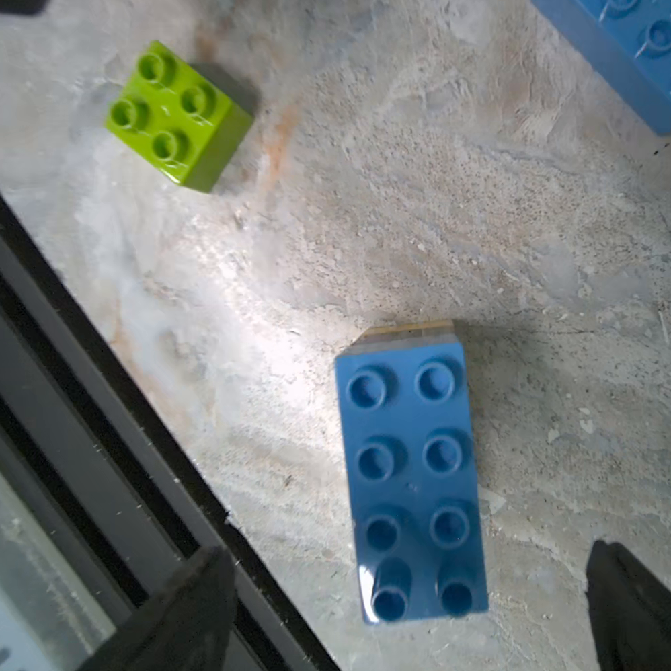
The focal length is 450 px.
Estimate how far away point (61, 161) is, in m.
0.16
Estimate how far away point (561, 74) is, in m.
0.15
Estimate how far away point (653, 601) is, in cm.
7.6
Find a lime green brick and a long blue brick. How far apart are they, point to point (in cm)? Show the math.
Lime green brick: pixel (173, 117), depth ≈ 14.4 cm
Long blue brick: pixel (639, 7), depth ≈ 13.4 cm
Difference across the image ≈ 14.5 cm
Depth difference = 14.4 - 13.4 = 1.0 cm
Distance = sqrt(difference across the image^2 + depth difference^2) = sqrt(14.5^2 + 1.0^2) = 14.5 cm
